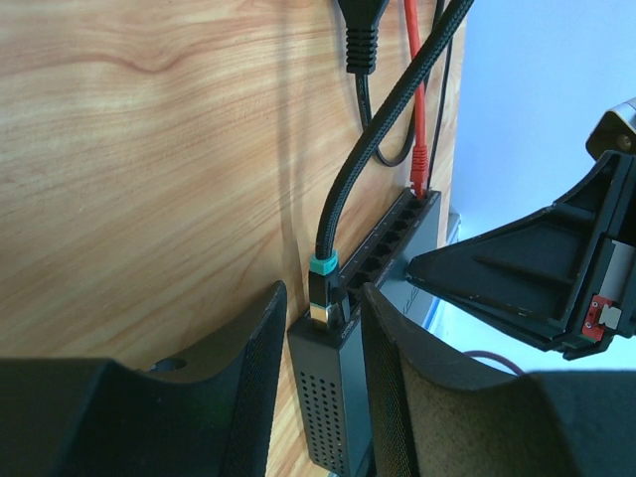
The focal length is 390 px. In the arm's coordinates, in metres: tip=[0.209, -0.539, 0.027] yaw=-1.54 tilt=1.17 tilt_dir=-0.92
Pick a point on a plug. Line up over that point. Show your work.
Plug: pixel (363, 24)
Spot straight below the gripper: (321, 294)
Gap right in the image ≈ 0.030 m
Gap up in the image ≈ 0.099 m
Image right, in the arm's axes = (cos(yaw), sin(yaw)) = (cos(-1.54), sin(-1.54)) = (0.031, -1.000)
Image up, in the arm's axes = (-sin(yaw), cos(yaw)) = (1.000, 0.031)
Move = gap right × image right + gap up × image up = 0.030 × (0.031, -1.000) + 0.099 × (1.000, 0.031) = (0.100, -0.027) m
Goal = tip + move = (0.209, -0.539) + (0.100, -0.027) = (0.309, -0.566) m
Length of the move = √(0.100² + (-0.027)²) = 0.104 m
Lined up already (within 0.02 m)? 0.104 ≥ 0.02, so no
